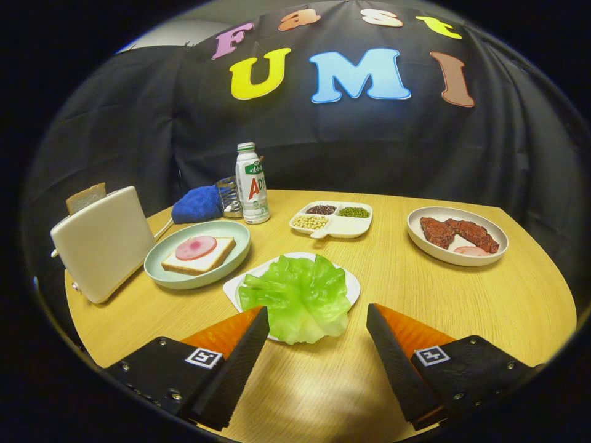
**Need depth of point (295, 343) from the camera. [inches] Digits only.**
6.1

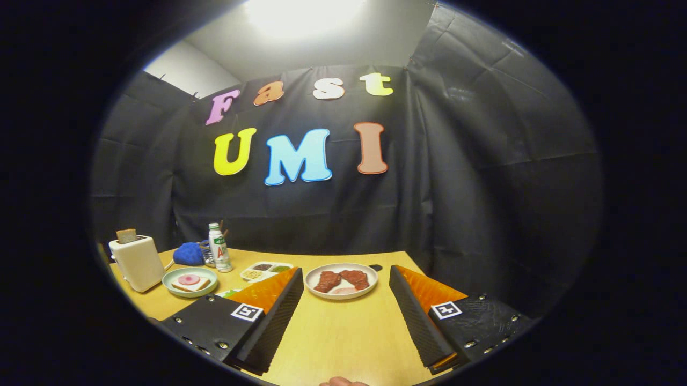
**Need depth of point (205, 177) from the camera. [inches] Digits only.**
28.2

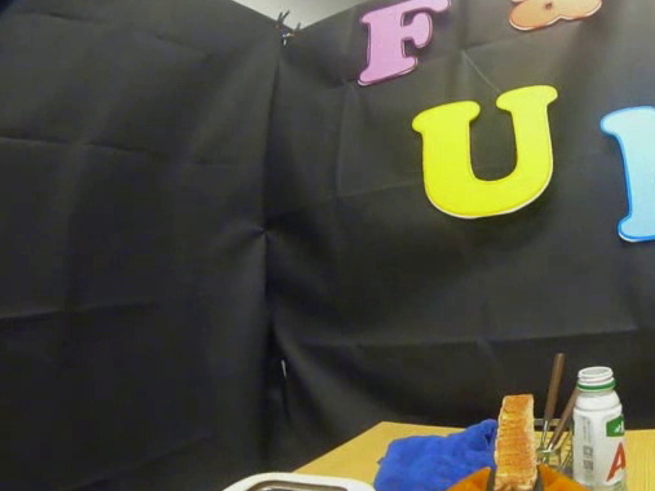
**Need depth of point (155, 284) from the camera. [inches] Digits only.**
34.7

